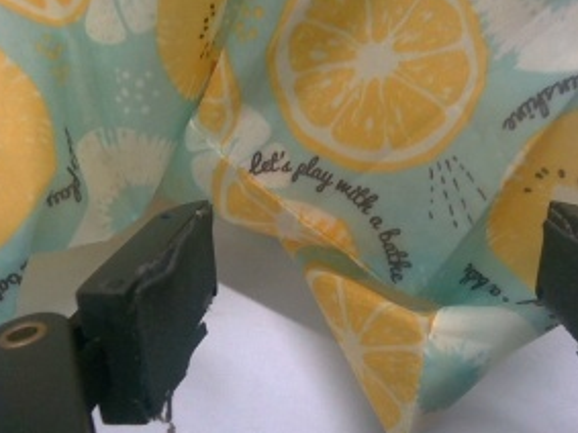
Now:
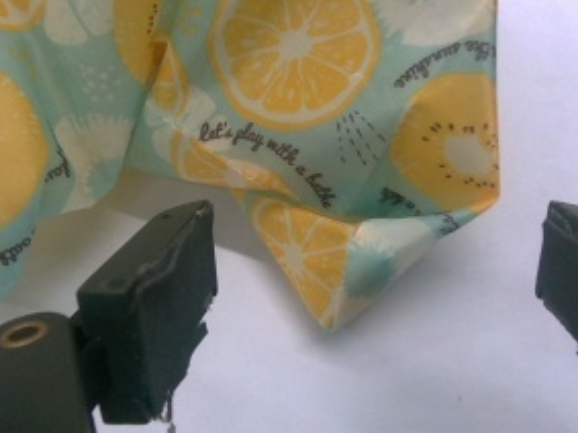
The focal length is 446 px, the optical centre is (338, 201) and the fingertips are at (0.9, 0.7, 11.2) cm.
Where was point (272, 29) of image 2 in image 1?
[349, 40]
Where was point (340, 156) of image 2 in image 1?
[427, 210]
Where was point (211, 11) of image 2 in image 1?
[276, 13]
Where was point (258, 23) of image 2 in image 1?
[332, 31]
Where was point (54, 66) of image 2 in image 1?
[88, 69]
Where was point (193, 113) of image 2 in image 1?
[243, 138]
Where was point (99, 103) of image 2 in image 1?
[131, 116]
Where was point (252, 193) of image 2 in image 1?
[307, 250]
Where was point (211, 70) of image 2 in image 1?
[269, 86]
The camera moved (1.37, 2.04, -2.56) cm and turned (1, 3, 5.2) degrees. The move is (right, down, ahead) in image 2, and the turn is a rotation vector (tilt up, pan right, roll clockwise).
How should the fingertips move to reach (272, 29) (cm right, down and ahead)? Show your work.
Match in image 1: (349, 40)
Lens distortion: small
Without the rotation = (349, 40) rotated by (-1, -3, -5.2) degrees = (311, 49)
Parallax in x = 311 − 272 = 39 px
Pixels from centre = 311 − 338 = -27 px
Depth = (focal length × move right − pixels from centre × move ahead) / parallax = (446 × 1.37 − (-27) × (-2.56)) / 39 = (611.02 − 69.12) / 39 = 541.9 / 39 = 13.9 cm
Right of the camera = (x − centre x) × depth / focal length = (272 − 338) × 13.9 / 446 = -2.1 cm
Down from the camera = (y − centre y) × depth / focal length = (29 − 201) × 13.9 / 446 = -5.4 cm
Offset = (right, down, depth) − fingertips = (-2.1, -5.4, 13.9) − (0.9, 0.7, 11.2) = (-3.0, -6.1, 2.7) cm
Is that point where the fingertips would close? no
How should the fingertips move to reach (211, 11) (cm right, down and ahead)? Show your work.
Match in image 1: (276, 13)
Lens distortion: small
Without the rotation = (276, 13) rotated by (-1, -3, -5.2) degrees = (236, 28)
Parallax in x = 236 − 211 = 25 px
Pixels from centre = 236 − 338 = -102 px
Depth = (focal length × move right − pixels from centre × move ahead) / parallax = (446 × 1.37 − (-102) × (-2.56)) / 25 = (611.02 − 261.12) / 25 = 349.9 / 25 = 14.0 cm
Right of the camera = (x − centre x) × depth / focal length = (211 − 338) × 14.0 / 446 = -4.0 cm
Down from the camera = (y − centre y) × depth / focal length = (11 − 201) × 14.0 / 446 = -6.0 cm
Offset = (right, down, depth) − fingertips = (-4.0, -6.0, 14.0) − (0.9, 0.7, 11.2) = (-4.9, -6.7, 2.8) cm
Is that point where the fingertips would close? no
